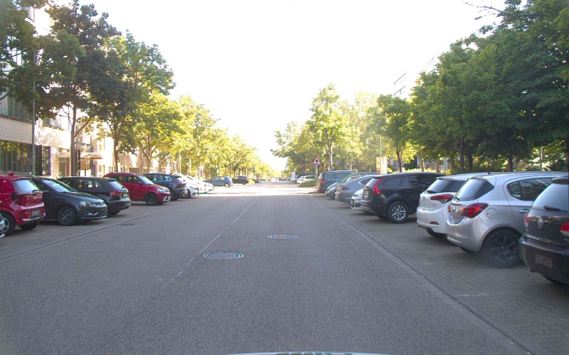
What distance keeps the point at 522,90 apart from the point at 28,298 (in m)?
23.3

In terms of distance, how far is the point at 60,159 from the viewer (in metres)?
40.8

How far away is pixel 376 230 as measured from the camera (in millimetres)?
13202

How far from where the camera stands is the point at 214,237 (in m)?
11.8

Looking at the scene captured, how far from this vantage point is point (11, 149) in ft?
114

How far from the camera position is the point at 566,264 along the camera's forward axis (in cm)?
529

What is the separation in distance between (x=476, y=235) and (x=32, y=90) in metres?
24.1

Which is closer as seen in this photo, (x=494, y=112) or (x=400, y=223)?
(x=400, y=223)

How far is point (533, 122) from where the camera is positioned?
22.9m

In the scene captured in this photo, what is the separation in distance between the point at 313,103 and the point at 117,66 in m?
18.0

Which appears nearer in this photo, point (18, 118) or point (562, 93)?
point (562, 93)

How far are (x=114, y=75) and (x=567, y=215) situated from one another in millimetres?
26788

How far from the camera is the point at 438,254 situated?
361 inches

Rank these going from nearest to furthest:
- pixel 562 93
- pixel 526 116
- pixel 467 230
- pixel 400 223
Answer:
pixel 467 230 → pixel 400 223 → pixel 562 93 → pixel 526 116

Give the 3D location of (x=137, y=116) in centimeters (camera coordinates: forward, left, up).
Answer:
(3218, 1019, 373)

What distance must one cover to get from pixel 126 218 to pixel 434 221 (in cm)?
1145

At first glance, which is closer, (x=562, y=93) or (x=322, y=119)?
(x=562, y=93)

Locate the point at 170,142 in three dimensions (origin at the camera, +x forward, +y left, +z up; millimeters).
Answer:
(43440, 10758, 2801)

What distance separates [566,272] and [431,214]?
16.9 feet

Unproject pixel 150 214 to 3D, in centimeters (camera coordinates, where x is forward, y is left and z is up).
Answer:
(1919, 557, -153)

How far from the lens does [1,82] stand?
65.1 feet

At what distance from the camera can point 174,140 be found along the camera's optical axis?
42802 mm

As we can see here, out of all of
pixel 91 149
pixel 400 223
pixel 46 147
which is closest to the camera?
pixel 400 223
